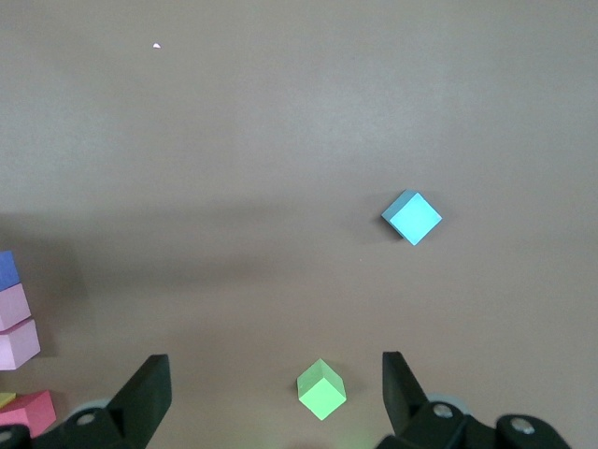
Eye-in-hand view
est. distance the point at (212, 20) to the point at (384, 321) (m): 0.575
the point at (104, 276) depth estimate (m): 0.627
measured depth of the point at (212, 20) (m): 0.553
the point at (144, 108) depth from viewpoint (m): 0.576
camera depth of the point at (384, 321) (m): 0.651
